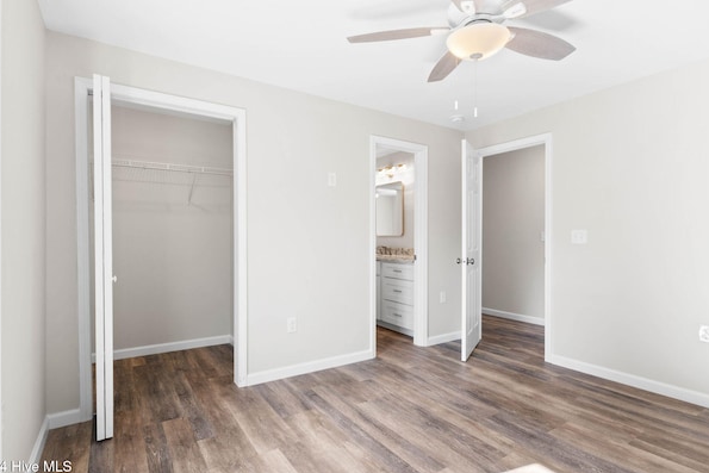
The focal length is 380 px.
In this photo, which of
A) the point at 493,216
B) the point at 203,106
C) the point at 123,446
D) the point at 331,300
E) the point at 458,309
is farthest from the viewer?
the point at 493,216

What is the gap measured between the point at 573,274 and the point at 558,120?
1.40 metres

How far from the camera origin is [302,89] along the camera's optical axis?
10.3ft

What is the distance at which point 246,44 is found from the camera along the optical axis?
242 cm

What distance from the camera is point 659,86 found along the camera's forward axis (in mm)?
2881

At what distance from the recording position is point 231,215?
13.5ft

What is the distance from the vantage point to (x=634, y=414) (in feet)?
8.32

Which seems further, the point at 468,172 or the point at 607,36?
the point at 468,172

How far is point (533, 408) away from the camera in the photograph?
8.54 ft

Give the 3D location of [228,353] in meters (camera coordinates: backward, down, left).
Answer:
(-3.75, 1.17, 1.27)

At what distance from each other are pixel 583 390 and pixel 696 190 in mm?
1658

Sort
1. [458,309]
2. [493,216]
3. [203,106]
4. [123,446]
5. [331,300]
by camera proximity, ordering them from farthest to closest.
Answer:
[493,216] > [458,309] > [331,300] > [203,106] > [123,446]

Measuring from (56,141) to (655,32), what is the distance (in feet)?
12.1

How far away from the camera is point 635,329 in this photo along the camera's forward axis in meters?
3.01

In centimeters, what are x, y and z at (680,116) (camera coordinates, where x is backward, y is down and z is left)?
(-279, -87, -237)

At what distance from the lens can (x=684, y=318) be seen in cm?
277

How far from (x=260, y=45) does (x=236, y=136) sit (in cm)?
74

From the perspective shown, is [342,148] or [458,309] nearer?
[342,148]

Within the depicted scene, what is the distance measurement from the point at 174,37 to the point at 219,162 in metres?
1.83

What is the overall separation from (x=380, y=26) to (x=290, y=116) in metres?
1.17

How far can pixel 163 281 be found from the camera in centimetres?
377

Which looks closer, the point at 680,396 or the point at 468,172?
the point at 680,396

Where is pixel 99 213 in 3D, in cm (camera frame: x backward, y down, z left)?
(-204, -13, 141)
